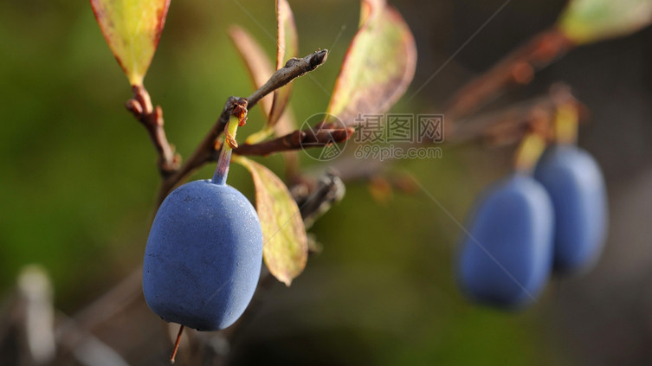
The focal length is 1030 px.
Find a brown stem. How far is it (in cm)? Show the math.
Location: (229, 107)
Edge pixels: (156, 202), (326, 50)
Apparent span = sqrt((326 - 156)^2 + (202 - 50)^2) = 228 px
Physical span: about 1.7 cm
Depth = focal length * physical span / apparent span = 1030 * 1.7 / 228 = 7.7 cm
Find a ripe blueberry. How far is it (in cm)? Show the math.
Location: (203, 256)
Edge pixels: (190, 325), (215, 183)
Apparent span = sqrt((215 - 190)^2 + (325 - 183)^2) = 144 px
Physical span: about 1.1 cm
Depth = focal length * physical span / apparent span = 1030 * 1.1 / 144 = 7.9 cm
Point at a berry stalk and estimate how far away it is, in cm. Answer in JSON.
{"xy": [229, 143], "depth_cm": 7.9}
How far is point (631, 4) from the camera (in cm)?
12.8
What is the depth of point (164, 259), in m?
0.08
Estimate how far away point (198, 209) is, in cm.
8.0
